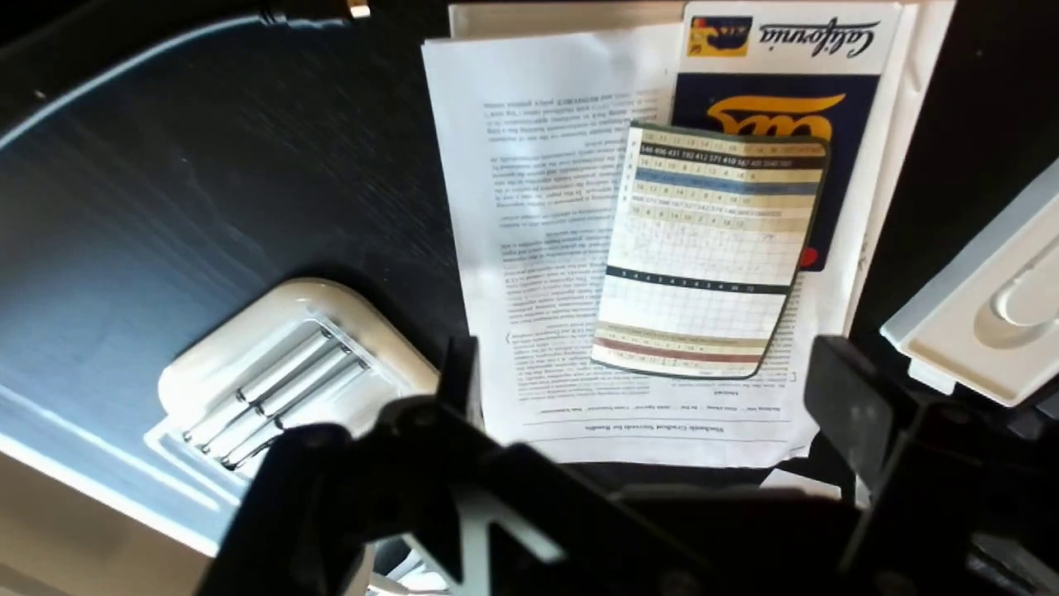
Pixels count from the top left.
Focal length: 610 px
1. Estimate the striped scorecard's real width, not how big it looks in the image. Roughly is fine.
The striped scorecard: about 10 centimeters.
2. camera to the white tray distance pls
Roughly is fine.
The camera is 33 centimeters from the white tray.
